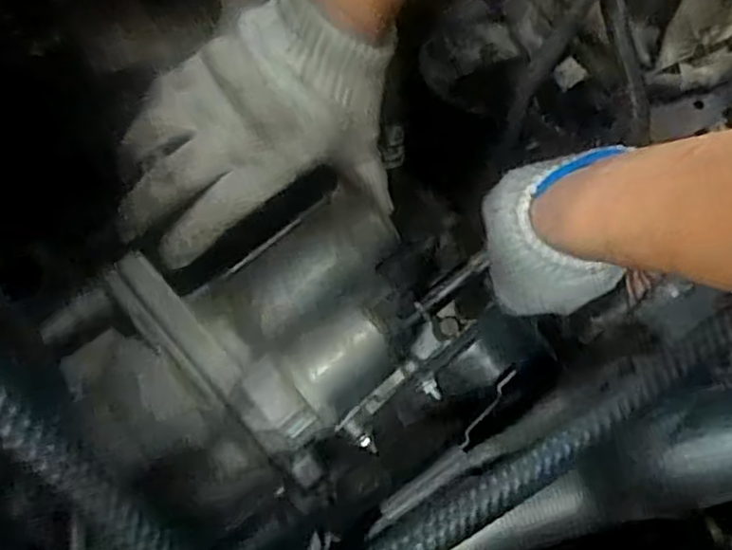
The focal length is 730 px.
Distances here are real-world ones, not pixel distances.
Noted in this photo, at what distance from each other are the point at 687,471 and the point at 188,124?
0.29 metres

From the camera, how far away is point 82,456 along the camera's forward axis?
38.7 cm

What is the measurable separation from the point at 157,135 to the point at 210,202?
0.161 feet

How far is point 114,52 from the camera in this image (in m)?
0.45

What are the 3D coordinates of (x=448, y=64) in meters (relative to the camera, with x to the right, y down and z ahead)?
(0.042, -0.108, 0.376)

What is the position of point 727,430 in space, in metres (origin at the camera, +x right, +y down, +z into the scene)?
(0.137, 0.059, 0.276)

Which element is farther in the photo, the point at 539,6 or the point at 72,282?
the point at 72,282

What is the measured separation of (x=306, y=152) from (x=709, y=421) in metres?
0.23

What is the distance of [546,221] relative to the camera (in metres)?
0.33

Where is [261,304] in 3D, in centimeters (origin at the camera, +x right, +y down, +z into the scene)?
(-6.0, 1.7, 41.7)

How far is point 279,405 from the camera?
37.5 centimetres

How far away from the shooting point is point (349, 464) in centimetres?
57.1

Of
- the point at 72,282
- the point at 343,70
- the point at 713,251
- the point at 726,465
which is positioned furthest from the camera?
the point at 72,282

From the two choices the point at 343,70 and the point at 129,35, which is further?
the point at 129,35

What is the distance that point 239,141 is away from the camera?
381mm

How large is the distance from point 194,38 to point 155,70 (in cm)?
3.2

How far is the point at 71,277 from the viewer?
42.9cm

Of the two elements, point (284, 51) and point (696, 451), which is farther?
point (284, 51)

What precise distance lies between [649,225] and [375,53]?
0.18 metres

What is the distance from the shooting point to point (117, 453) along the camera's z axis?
1.284ft

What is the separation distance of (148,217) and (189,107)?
62 mm

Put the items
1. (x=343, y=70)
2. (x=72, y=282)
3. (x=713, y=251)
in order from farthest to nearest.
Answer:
(x=72, y=282) → (x=343, y=70) → (x=713, y=251)

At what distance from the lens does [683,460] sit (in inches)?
10.98
